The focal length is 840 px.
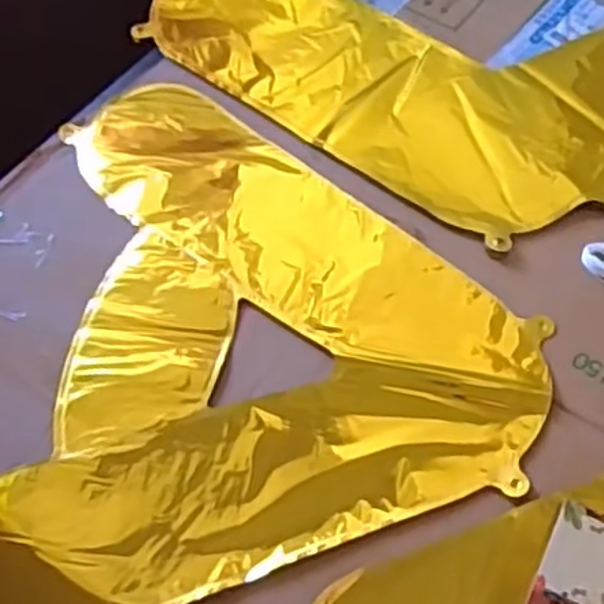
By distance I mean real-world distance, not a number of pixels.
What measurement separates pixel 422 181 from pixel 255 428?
21.0cm

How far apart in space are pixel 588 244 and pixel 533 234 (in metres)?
0.036

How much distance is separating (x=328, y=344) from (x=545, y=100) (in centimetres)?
25.1

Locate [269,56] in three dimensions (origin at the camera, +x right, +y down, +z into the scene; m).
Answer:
(-0.025, -0.190, 0.665)

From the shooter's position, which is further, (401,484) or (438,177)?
(438,177)

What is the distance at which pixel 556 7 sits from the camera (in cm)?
67.2

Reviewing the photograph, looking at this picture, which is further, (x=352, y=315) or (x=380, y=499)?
(x=352, y=315)

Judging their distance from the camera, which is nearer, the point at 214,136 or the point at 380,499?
the point at 380,499

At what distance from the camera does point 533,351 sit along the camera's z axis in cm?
51.0

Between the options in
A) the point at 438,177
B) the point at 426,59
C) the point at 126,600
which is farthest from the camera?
the point at 426,59

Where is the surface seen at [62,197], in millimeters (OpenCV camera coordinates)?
(-169, -73, 609)

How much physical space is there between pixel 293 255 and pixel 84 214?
0.152 m

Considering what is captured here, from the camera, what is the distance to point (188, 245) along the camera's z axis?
0.566 m

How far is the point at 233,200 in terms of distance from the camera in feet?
1.913

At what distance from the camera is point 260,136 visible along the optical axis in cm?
61.2

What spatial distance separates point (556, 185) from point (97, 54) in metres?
0.828

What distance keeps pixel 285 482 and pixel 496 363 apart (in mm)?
147

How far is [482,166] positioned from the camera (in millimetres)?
584

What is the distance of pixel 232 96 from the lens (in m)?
0.642

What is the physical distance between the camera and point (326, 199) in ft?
1.884

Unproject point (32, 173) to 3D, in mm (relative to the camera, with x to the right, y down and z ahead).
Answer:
(-197, -94, 632)

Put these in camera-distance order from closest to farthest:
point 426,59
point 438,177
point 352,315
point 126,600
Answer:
1. point 126,600
2. point 352,315
3. point 438,177
4. point 426,59

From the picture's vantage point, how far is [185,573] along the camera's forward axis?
0.463 m
